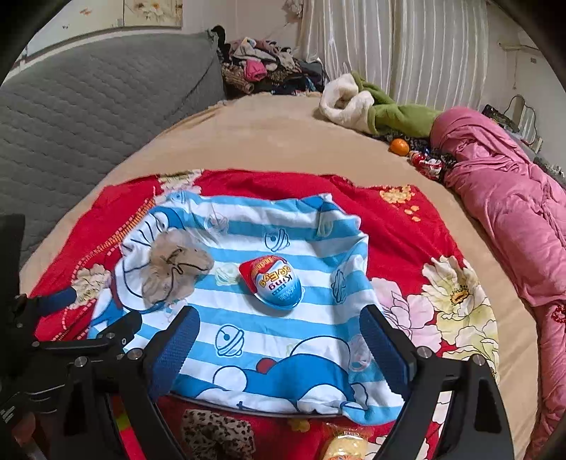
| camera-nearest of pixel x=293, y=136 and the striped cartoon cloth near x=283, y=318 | striped cartoon cloth near x=283, y=318 |
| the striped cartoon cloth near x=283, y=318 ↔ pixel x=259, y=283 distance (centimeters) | 5.0 |
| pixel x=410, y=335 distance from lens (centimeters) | 21.3 |
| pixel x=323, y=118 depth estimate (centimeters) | 80.3 |
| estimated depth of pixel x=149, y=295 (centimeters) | 23.3 |
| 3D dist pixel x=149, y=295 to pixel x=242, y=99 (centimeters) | 127.5 |
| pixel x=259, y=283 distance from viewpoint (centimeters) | 22.5 |
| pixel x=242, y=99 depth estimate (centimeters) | 108.0 |
